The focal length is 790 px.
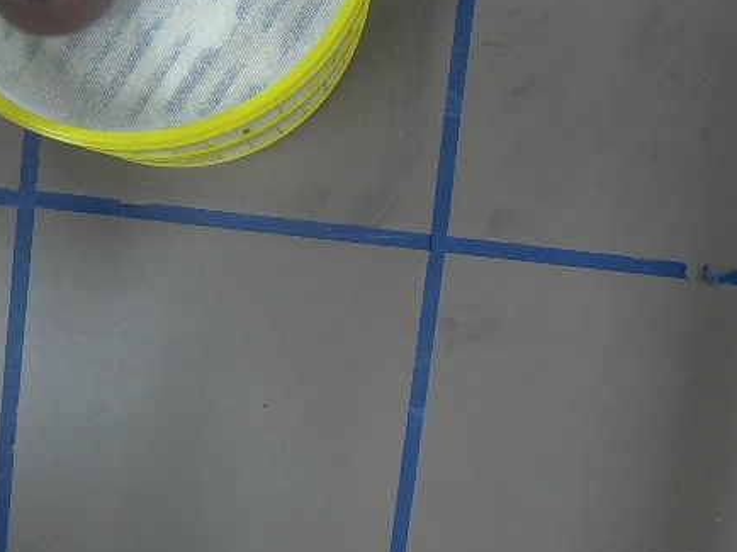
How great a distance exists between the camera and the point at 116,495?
0.48 metres

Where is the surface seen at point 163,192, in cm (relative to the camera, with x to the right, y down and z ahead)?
(-12.1, -4.9, 46.3)

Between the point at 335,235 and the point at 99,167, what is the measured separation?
0.472ft

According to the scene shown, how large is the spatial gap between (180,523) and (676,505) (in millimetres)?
310

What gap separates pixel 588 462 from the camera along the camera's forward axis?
49.3 cm

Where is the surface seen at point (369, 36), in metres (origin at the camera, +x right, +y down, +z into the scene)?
(0.000, -0.139, 0.463)

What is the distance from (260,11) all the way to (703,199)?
286 mm

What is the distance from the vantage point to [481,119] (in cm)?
47.1

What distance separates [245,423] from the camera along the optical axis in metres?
0.48

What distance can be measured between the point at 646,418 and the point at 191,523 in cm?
28.9

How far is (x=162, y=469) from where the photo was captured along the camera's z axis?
0.48m

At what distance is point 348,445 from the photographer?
483 mm

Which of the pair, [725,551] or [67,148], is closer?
[67,148]

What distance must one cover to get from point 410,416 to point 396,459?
0.092 feet

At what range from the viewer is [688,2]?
1.552 ft

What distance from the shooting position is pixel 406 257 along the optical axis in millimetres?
475

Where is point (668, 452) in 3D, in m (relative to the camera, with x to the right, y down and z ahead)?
(0.187, 0.110, 0.496)

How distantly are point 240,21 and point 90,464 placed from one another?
276 millimetres

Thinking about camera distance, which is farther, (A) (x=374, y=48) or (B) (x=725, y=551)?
(B) (x=725, y=551)

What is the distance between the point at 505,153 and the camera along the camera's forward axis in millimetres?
474
